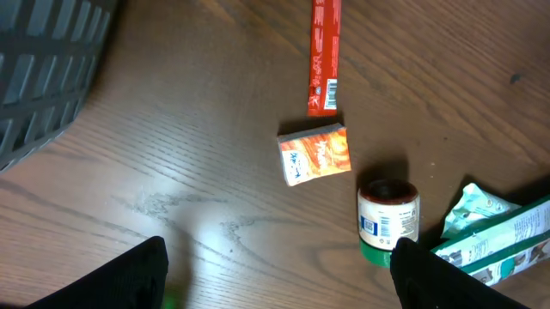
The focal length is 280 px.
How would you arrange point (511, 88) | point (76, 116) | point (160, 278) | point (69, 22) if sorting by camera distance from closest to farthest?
point (160, 278) < point (69, 22) < point (76, 116) < point (511, 88)

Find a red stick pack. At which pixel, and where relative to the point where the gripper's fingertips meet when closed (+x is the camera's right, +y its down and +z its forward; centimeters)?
(324,52), offset (5.0, -14.0, 19.4)

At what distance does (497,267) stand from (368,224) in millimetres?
246

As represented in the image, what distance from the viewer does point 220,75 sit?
0.287 meters

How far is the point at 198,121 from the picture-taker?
297 millimetres

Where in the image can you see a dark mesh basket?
[43, 59]

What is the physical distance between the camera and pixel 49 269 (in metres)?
0.314

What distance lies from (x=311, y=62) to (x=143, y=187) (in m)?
0.227

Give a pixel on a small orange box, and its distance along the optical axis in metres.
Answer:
(315, 154), 0.295 metres

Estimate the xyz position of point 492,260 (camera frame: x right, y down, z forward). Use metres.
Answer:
(0.302, 0.148, 0.387)

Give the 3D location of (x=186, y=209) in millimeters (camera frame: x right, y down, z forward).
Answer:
(-104, 64, 322)

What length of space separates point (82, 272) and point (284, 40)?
1.146 ft

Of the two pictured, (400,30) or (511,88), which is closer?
(400,30)

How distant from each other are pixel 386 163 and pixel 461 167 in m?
0.113

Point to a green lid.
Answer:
(375, 254)

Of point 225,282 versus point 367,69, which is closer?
point 367,69

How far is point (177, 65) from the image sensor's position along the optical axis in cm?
27.8

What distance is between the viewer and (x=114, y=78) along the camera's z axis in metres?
0.272

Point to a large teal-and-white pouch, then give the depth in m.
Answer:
[504,245], 0.377 m

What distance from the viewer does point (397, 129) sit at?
0.338 metres

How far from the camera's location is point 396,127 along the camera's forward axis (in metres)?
0.337

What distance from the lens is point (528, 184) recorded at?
0.397 meters
